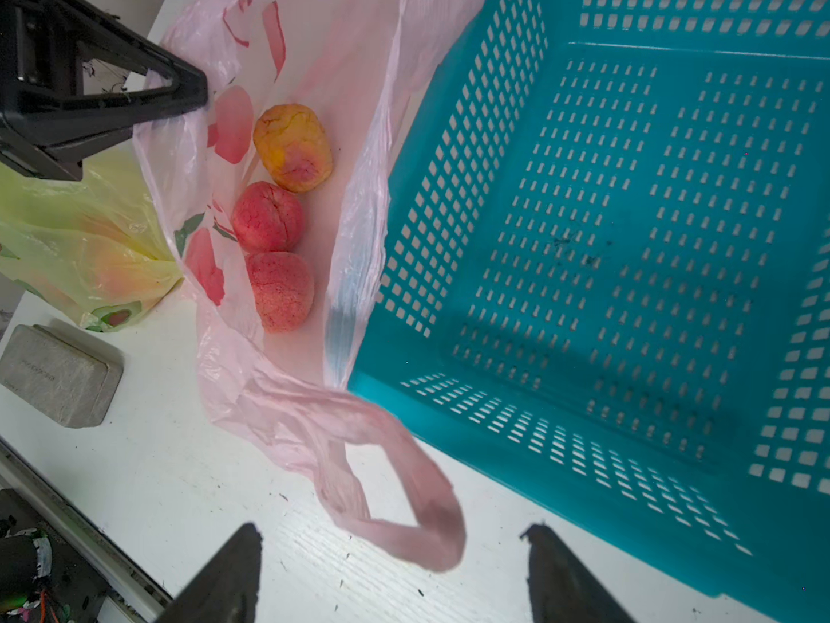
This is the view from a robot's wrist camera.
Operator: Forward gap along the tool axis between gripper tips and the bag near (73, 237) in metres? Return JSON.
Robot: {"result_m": 0.272}
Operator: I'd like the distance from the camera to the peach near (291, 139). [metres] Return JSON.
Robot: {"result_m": 0.329}
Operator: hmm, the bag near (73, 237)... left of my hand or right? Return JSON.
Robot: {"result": "left"}
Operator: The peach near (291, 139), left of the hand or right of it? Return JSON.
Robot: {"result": "left"}
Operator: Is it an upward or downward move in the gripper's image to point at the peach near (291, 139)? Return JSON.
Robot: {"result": "up"}
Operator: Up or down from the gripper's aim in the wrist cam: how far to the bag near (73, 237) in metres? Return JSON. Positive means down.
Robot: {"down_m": -0.002}
